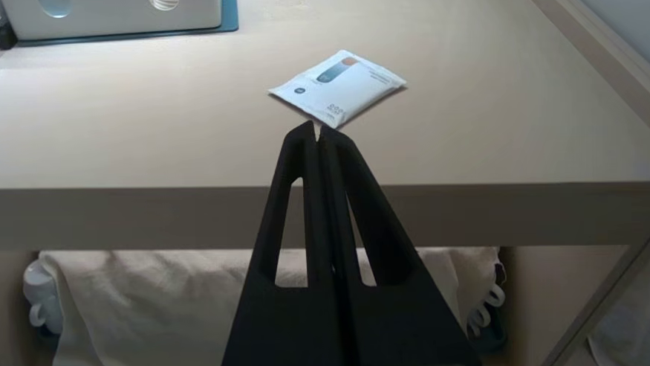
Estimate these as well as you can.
Estimate the camera's range to point column 471, row 176. (in inches) Number only. Answer: 17.8
From the camera's point of view, is point column 189, row 75 more than 50 inches away? (yes/no) Answer: no
Please report how much more distance separates the camera from point column 601, row 35 than from point column 105, row 118. (in inches) Number only. Answer: 4.3
